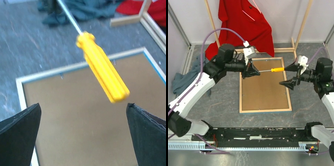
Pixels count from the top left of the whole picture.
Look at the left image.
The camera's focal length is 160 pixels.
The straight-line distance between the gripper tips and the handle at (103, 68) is 42 mm.
